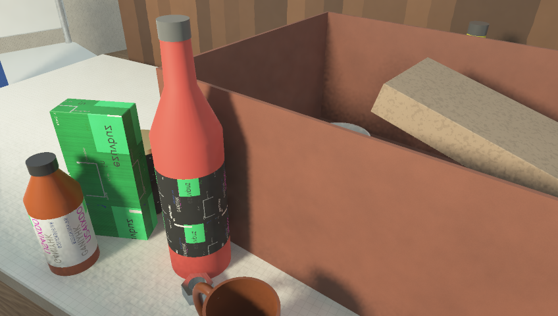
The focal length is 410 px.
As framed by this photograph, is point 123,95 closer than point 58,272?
No

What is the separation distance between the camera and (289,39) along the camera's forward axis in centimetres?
69.1

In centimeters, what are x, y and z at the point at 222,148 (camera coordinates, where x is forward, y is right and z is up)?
(43.6, -6.0, 1.0)

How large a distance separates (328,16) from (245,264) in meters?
0.49

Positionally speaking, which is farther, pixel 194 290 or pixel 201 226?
pixel 201 226

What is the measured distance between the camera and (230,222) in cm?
53.8

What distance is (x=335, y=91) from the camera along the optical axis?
0.83 metres

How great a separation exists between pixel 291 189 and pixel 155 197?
0.776 feet

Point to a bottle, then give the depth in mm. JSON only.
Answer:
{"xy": [59, 216], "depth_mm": 459}

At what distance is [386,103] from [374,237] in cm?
15.6

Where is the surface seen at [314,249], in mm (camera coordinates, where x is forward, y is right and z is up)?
(458, 40, -103)

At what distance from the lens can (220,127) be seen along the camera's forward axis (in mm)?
430

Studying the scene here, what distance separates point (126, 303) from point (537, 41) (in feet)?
2.67

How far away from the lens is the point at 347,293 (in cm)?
45.6

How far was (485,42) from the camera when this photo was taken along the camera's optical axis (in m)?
0.63

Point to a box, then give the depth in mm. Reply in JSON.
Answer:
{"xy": [108, 164], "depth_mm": 496}

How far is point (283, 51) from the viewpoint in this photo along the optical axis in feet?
2.26

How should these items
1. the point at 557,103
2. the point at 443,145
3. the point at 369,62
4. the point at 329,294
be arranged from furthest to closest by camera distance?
the point at 369,62, the point at 557,103, the point at 329,294, the point at 443,145

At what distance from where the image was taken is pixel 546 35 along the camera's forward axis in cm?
75.3
